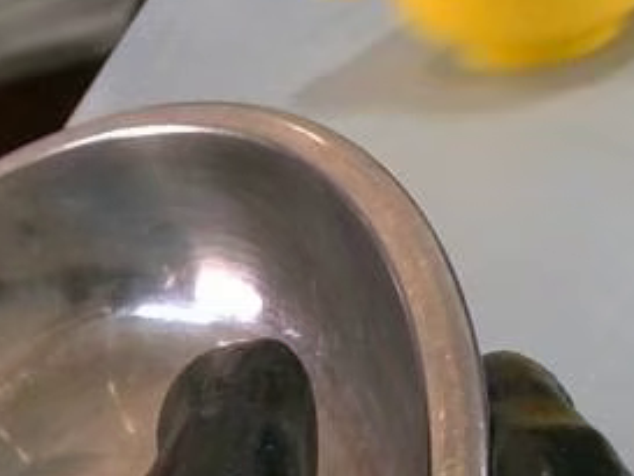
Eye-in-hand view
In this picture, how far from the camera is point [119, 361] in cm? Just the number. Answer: 17.3
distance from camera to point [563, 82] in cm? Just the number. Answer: 30.5
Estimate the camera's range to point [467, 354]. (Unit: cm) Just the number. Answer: 8.5
